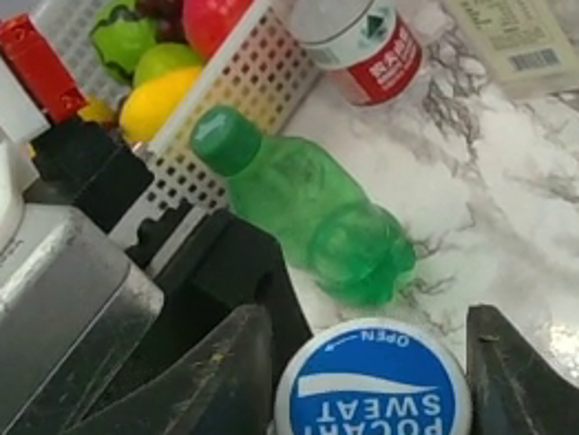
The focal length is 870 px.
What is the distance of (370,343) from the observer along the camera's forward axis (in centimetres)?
13.4

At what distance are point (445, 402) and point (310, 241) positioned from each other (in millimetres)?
341

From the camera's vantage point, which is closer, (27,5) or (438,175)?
(438,175)

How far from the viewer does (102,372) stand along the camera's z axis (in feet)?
0.475

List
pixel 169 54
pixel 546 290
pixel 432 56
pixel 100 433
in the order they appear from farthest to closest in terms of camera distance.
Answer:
pixel 169 54 → pixel 432 56 → pixel 546 290 → pixel 100 433

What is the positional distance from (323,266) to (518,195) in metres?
0.122

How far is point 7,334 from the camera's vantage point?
134mm

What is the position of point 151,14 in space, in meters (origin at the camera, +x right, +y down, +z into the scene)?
(-0.104, -0.155, 0.679)

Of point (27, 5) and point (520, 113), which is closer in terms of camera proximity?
point (520, 113)

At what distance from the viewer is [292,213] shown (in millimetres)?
452

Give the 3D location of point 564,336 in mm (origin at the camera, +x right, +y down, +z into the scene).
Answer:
(142, 62, 437)

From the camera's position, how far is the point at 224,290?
202 millimetres

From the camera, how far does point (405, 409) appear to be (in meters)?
0.126

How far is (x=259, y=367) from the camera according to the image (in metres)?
0.139

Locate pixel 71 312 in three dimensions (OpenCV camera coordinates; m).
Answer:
(-0.033, 0.015, 0.140)

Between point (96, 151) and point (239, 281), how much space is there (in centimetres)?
6.2

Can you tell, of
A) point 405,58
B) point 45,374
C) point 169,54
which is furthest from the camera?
point 169,54

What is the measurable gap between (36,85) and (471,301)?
37.0cm

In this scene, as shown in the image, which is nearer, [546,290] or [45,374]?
[45,374]

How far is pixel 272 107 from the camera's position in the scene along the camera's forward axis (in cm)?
62.4

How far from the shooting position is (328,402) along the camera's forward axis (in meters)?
0.130

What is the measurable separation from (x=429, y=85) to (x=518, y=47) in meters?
0.107

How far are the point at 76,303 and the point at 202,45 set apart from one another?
0.478 m
